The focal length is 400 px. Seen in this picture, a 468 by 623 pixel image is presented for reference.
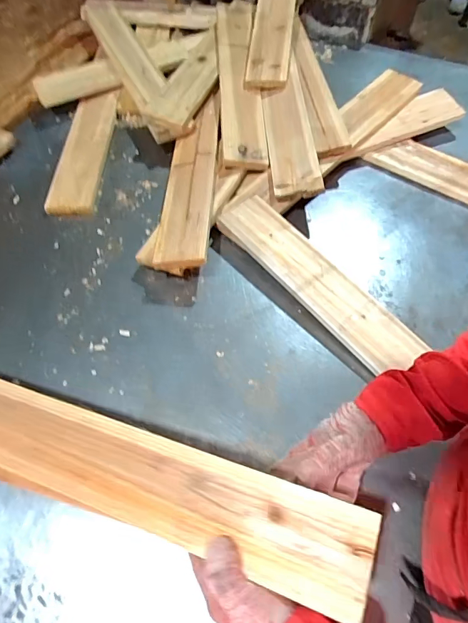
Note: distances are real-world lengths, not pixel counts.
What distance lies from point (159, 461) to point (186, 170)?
501 millimetres

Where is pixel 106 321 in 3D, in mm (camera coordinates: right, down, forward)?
(-190, 14, 595)

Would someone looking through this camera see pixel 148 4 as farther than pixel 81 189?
Yes

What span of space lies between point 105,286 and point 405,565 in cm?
53.8

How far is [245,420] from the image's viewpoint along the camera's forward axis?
52.1cm

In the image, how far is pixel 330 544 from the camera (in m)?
0.313

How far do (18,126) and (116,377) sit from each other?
1.882 ft

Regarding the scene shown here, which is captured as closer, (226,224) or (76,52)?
(226,224)

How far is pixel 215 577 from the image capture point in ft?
1.006

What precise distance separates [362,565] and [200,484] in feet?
0.467

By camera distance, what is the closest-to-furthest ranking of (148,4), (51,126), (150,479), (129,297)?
1. (150,479)
2. (129,297)
3. (51,126)
4. (148,4)

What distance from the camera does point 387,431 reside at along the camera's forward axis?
14.66 inches

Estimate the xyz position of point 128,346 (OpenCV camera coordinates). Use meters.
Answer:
(-0.152, 0.050, 0.576)

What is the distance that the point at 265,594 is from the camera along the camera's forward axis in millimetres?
309

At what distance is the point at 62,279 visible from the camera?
2.070 ft

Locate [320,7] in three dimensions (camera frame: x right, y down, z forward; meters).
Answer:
(0.204, -0.715, 0.939)

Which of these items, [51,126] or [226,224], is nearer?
[226,224]

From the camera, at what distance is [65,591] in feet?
1.431

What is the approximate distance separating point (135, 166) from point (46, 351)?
1.286 feet

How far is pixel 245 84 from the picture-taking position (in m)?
0.762

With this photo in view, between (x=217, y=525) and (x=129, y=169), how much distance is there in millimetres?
645

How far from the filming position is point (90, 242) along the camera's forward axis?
0.671 metres

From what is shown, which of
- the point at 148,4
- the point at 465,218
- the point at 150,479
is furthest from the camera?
the point at 148,4
